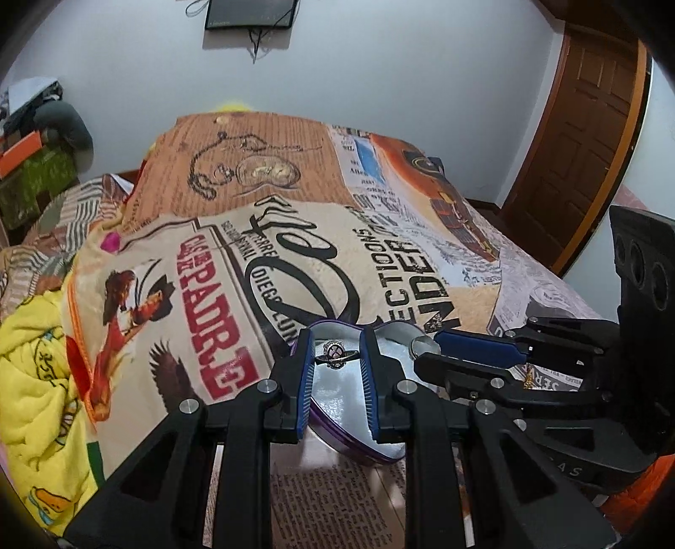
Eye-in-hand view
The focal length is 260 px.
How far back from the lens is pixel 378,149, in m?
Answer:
It's 0.628 m away.
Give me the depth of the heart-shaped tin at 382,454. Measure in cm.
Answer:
The depth is 11.4 cm.
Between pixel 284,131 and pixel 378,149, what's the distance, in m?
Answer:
It's about 0.248 m.
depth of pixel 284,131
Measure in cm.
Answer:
I'd say 56.3 cm.
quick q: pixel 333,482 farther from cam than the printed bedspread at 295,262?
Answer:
no
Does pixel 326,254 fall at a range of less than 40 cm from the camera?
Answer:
yes
